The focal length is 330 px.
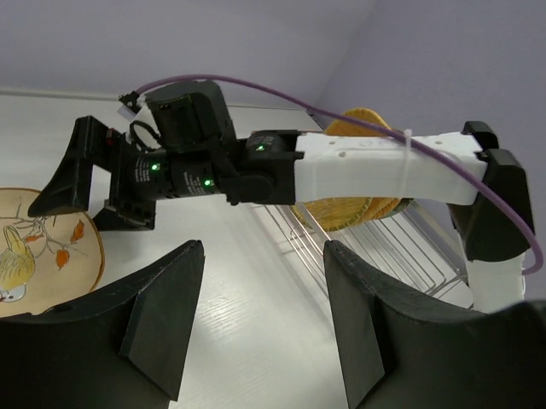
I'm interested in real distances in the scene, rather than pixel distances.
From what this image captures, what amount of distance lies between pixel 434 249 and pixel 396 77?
45.3cm

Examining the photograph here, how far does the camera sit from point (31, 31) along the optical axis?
1.789 feet

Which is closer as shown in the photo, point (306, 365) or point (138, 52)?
point (306, 365)

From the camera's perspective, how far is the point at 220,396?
14.98 inches

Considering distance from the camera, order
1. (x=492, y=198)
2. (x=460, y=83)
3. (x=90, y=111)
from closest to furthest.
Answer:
(x=492, y=198), (x=90, y=111), (x=460, y=83)

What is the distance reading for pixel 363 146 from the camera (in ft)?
1.088

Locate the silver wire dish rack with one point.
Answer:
(384, 247)

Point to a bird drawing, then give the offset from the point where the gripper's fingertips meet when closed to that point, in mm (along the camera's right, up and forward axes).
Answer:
(17, 269), offset (-283, -51, 220)

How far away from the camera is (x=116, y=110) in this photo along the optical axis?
65.8cm

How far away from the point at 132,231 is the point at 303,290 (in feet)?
0.915

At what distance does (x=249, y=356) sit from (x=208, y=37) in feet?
2.122

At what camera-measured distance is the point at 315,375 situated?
0.451 m

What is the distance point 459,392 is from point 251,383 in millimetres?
408

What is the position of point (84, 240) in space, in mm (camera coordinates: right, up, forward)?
(-243, -40, 420)

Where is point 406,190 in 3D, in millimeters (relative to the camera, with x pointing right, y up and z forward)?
(132, 19, 335)

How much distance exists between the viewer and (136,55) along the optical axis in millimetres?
669

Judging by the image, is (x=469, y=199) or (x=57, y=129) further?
(x=57, y=129)

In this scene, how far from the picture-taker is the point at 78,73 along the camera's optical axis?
63.6 centimetres

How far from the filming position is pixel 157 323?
3.64 inches
